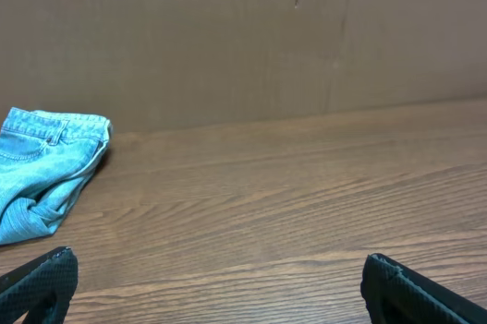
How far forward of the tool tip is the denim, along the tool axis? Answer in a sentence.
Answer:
Measured along the approach axis, the fingertips are short of the denim by 20.3 centimeters.
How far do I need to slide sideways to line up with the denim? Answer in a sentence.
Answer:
Seen from the wrist camera, the denim is offset from the fingertips by 24.6 centimeters to the left.
